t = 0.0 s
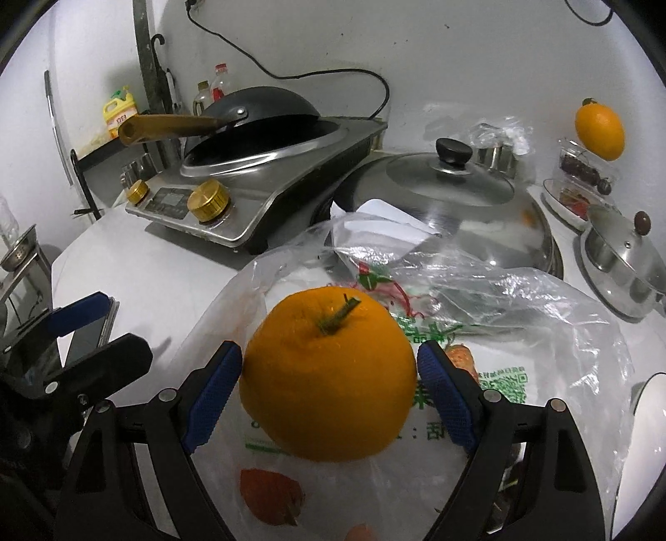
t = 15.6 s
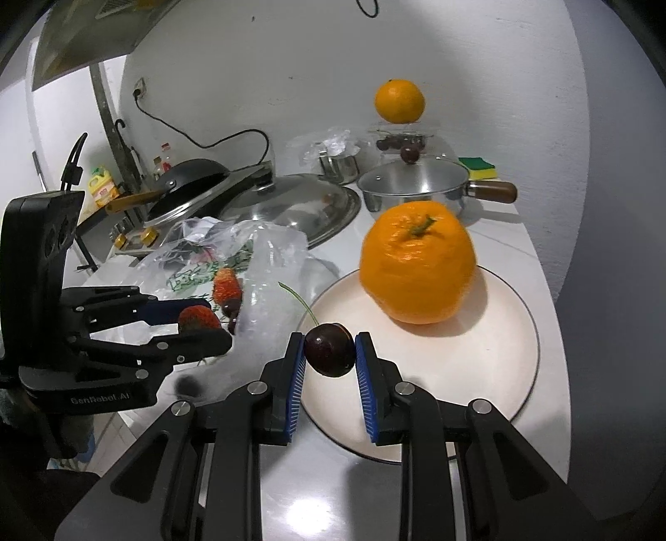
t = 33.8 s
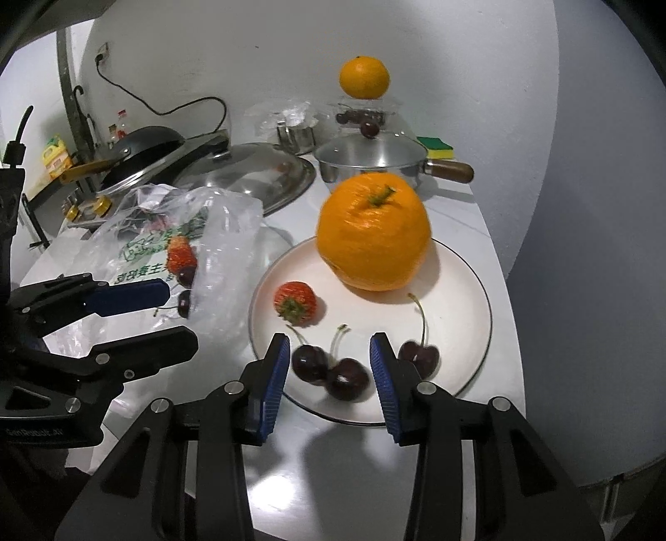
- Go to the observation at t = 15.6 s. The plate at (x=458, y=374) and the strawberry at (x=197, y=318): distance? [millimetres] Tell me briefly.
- It's about 187 mm.
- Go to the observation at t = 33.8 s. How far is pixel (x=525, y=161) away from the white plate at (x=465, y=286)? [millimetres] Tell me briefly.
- About 558 mm, straight-line.
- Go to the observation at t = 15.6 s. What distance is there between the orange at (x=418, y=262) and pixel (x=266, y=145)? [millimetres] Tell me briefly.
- I'd say 698 mm.
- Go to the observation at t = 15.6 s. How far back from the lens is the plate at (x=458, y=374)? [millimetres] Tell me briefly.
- It's 159 mm away.
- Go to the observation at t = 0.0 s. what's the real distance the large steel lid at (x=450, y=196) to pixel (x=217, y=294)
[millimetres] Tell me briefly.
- 251 mm
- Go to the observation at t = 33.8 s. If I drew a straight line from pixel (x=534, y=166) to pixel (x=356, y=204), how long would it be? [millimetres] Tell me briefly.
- The distance is about 639 mm.
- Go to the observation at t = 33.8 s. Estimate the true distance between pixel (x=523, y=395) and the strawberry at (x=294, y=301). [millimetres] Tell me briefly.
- I get 198 mm.
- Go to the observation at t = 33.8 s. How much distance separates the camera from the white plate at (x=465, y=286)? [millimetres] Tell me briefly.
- I'd estimate 195 mm.
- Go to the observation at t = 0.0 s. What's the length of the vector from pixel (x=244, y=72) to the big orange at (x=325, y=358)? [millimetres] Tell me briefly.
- I'd say 781 mm.
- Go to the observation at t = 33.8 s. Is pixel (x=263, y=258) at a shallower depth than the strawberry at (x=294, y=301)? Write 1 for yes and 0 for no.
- 0
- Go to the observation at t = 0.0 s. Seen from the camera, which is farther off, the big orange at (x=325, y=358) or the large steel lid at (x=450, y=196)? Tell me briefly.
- The large steel lid, by depth.
